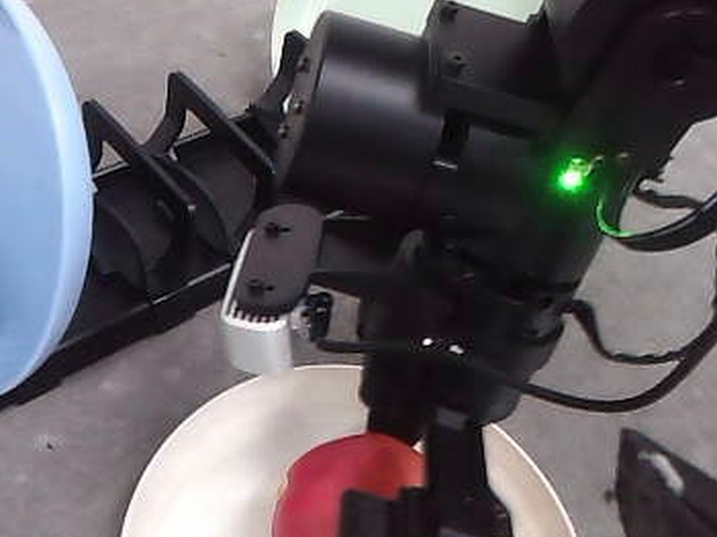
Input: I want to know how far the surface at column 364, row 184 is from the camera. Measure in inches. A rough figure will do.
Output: 11
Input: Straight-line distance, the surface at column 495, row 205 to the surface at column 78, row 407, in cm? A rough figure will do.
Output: 27
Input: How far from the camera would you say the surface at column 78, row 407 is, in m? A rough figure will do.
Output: 0.46
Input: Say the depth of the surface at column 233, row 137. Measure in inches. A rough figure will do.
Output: 20
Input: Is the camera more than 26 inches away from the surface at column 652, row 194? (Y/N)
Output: N
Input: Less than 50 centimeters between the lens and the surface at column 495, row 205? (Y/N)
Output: Y
